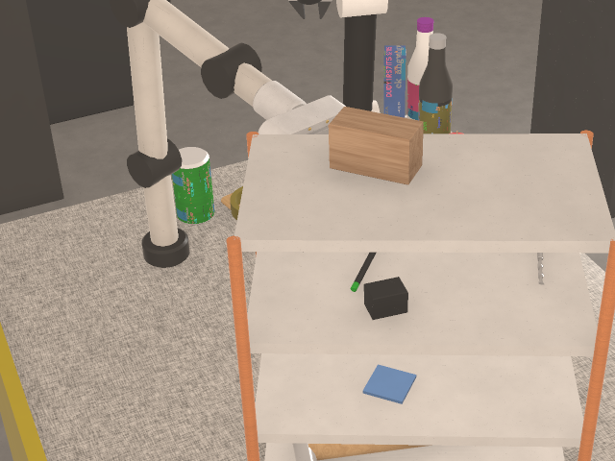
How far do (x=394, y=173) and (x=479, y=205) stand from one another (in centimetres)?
10.0

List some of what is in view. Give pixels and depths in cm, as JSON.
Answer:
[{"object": "pen", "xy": [362, 271], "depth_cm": 132.7}]

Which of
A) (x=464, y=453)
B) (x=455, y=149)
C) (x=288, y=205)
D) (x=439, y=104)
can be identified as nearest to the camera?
(x=288, y=205)

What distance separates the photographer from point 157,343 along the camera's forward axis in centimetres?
169.6

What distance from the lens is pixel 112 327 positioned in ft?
5.67

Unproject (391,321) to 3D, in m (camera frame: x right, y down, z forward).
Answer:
(0.094, 0.102, 1.263)

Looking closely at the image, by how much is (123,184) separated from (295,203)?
7.137 ft

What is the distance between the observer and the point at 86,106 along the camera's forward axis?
363.6 cm

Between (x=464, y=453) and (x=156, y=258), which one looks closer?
(x=464, y=453)

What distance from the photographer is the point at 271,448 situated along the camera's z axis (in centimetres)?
149.4

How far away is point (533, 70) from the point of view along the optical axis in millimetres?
3806

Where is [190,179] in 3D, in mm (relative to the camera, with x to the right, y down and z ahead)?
(-195, -86, 1885)

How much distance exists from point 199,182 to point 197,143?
162.0 centimetres

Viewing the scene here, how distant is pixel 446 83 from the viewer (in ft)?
6.60

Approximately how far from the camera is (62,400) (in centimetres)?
160.3

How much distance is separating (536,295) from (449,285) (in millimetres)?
100

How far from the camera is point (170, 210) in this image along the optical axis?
180.7 centimetres

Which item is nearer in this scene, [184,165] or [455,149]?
[455,149]
